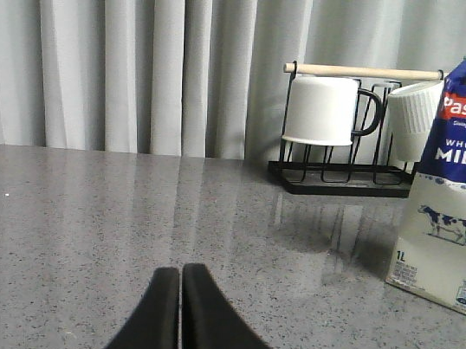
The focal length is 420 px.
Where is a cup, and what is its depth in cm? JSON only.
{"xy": [412, 103], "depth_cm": 58.5}
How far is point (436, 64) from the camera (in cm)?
73.2
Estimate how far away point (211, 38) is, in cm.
73.1
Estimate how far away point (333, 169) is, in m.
0.73
